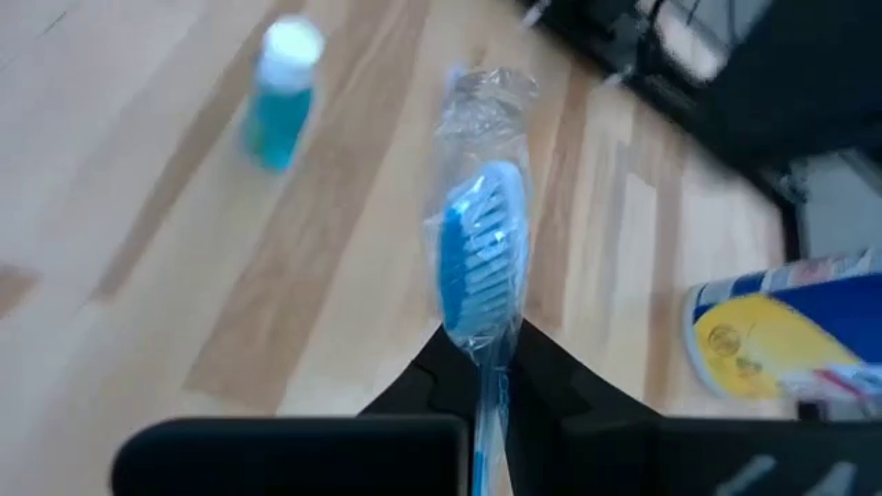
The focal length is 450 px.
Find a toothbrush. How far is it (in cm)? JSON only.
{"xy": [483, 240], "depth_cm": 7.3}
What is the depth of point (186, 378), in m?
0.21
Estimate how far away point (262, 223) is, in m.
0.25
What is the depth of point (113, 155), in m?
0.22
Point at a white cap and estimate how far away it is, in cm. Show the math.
Location: (292, 36)
Opposite edges: (264, 44), (317, 60)
Span in the image = √((317 − 264)² + (60 − 44)²) = 55 px
Physical span ≈ 2.2 cm
Distance from the camera = focal length × physical span ÷ span in the image = 450 × 2.2 ÷ 55 = 18.0 cm
